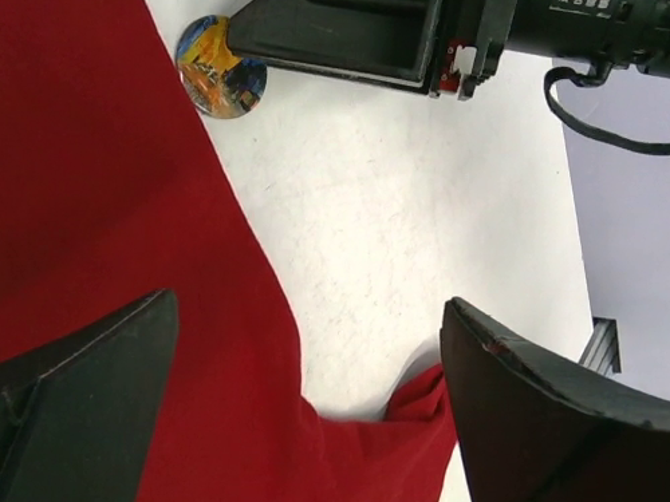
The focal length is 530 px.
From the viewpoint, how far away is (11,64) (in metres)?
0.170

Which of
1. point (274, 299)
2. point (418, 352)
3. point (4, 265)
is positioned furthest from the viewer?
point (418, 352)

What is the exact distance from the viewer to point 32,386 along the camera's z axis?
79mm

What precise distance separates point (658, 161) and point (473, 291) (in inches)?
11.14

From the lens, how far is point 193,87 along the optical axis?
0.220m

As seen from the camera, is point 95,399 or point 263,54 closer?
point 95,399

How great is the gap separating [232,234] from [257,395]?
3.17 inches

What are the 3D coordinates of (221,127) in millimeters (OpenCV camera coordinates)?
(-51, -55, 235)

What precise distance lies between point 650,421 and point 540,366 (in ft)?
0.091

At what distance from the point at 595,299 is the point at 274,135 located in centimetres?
57.6

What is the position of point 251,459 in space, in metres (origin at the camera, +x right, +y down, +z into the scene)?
(-0.041, 0.103, 0.259)

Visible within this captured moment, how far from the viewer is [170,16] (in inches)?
8.32

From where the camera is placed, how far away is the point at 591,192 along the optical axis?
0.605 m

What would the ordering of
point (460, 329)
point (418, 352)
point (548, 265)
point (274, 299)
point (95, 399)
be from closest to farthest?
point (95, 399), point (460, 329), point (274, 299), point (418, 352), point (548, 265)

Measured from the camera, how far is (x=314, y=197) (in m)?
0.281

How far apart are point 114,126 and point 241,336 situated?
0.109m

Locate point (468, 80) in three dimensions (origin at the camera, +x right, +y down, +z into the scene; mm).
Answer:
(48, -61, 189)

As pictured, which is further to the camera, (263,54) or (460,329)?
(263,54)

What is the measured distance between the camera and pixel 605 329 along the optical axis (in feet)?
2.225

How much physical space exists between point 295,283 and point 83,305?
11.0 cm

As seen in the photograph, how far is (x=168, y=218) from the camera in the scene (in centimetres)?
21.7

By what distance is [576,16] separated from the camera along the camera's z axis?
0.599 ft

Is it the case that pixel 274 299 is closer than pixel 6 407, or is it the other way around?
pixel 6 407
